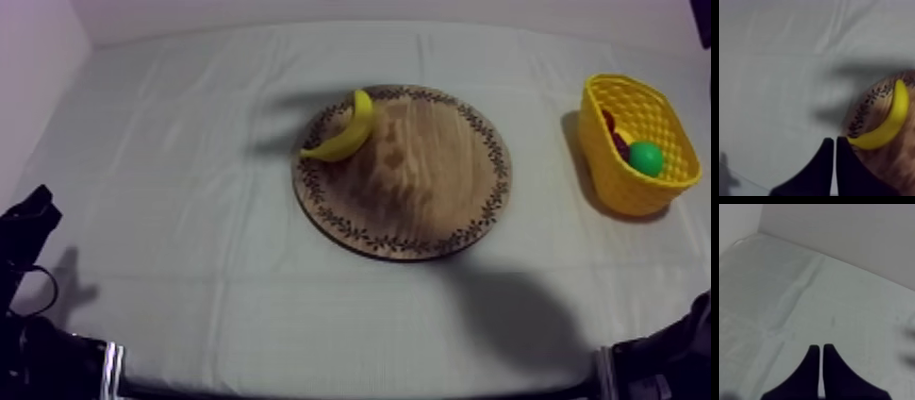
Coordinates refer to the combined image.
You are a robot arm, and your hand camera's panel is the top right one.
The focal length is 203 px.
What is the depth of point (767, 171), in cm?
44.3
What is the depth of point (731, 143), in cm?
48.6
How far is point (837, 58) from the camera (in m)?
0.41
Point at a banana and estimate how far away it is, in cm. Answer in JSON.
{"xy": [885, 122], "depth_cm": 34.0}
